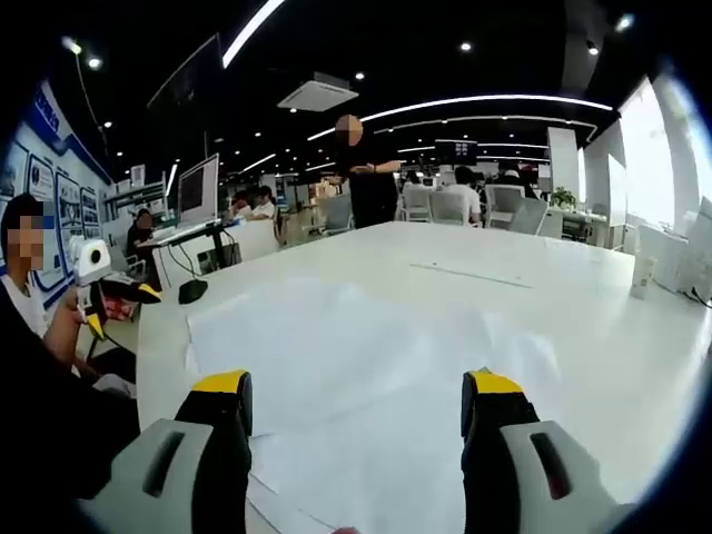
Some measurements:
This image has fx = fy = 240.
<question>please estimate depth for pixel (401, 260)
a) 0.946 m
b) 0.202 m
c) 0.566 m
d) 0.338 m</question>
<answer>c) 0.566 m</answer>
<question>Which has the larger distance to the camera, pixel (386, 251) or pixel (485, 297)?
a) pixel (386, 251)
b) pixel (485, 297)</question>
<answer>a) pixel (386, 251)</answer>
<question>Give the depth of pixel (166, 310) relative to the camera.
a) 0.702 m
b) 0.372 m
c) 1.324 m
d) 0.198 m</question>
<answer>b) 0.372 m</answer>
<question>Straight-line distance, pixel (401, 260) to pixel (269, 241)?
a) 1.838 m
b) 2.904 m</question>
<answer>a) 1.838 m</answer>
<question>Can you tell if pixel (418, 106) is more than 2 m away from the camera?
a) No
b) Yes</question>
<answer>b) Yes</answer>
